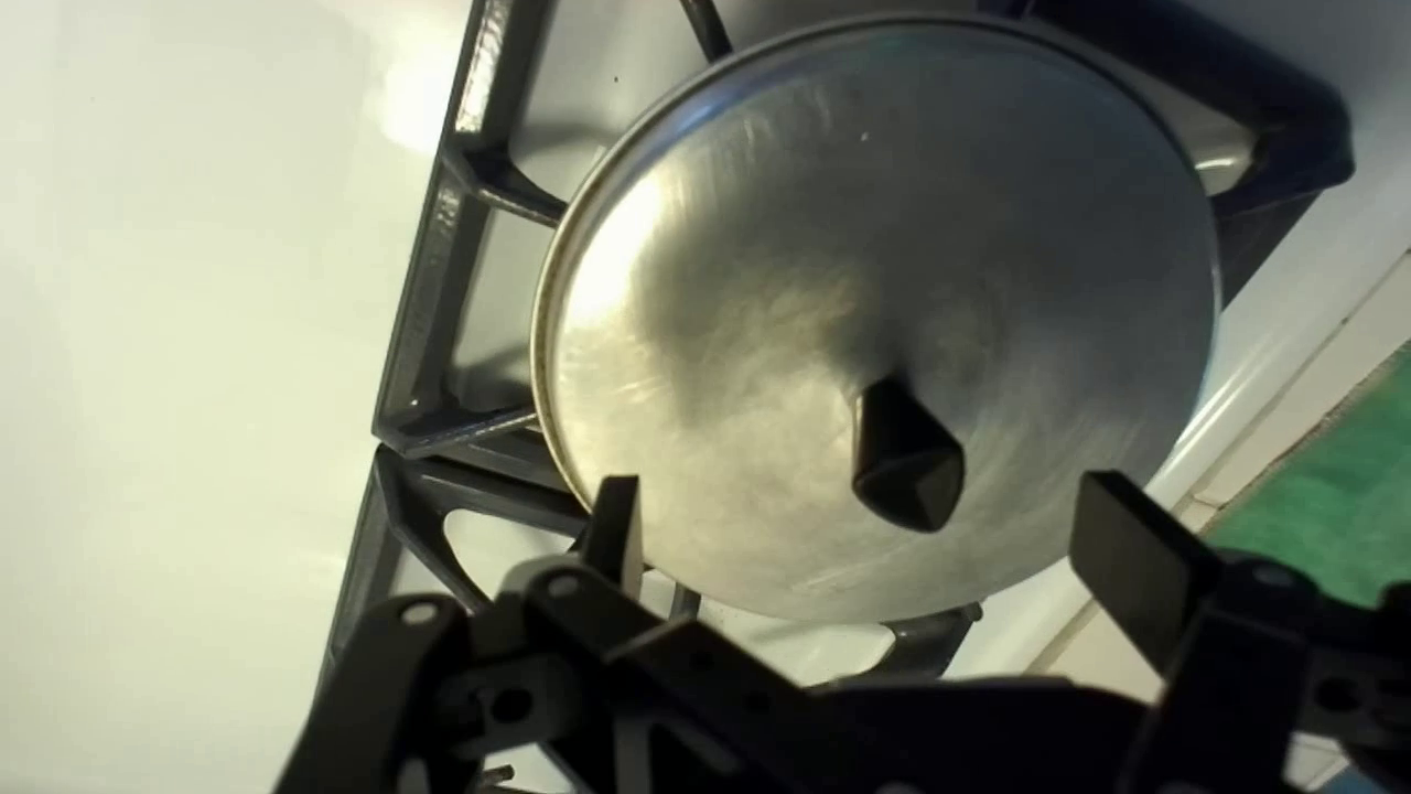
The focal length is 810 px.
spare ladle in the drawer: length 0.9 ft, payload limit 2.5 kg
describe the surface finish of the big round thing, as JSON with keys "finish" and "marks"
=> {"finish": "shiny, slightly brushed metal", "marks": "faint smudges and streaks"}
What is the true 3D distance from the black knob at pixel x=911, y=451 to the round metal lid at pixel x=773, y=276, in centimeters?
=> 4.7 cm
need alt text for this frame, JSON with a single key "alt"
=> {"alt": "Wrist camera view of a black two-jaw gripper over a round metal lid on a stove's dark grates"}
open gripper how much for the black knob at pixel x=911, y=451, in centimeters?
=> 2.8 cm
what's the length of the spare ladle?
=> 0.9 ft
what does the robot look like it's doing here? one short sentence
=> The gripper seems to be reaching to grab something by its black knob on a stovetop.
